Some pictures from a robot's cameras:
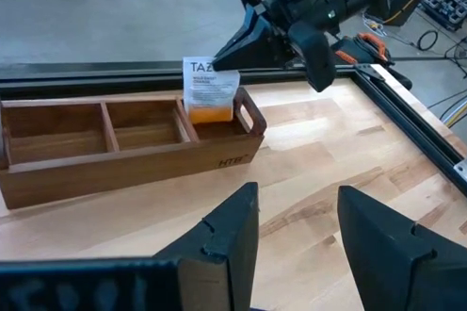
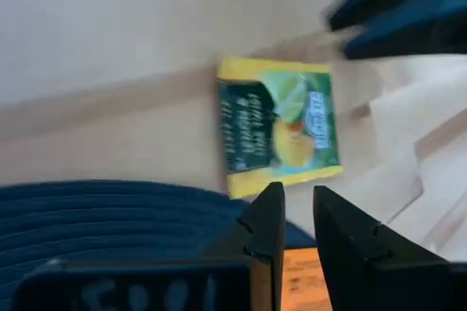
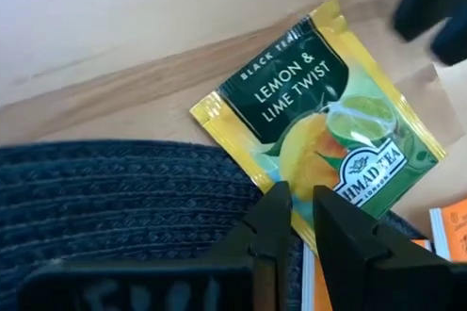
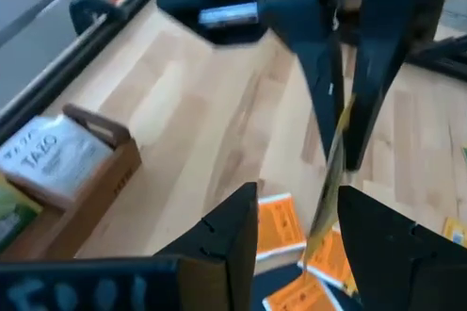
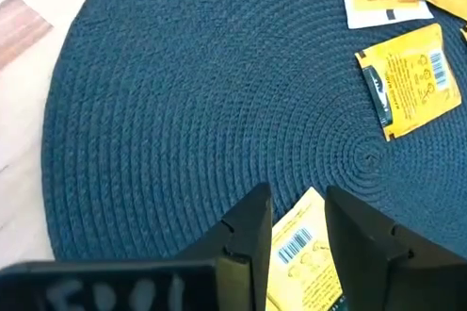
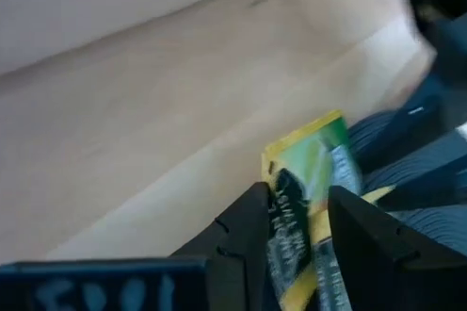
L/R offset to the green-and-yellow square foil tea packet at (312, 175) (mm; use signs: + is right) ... 6
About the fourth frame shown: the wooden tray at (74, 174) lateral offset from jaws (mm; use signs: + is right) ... -204
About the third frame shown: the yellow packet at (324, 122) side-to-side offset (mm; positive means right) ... 6
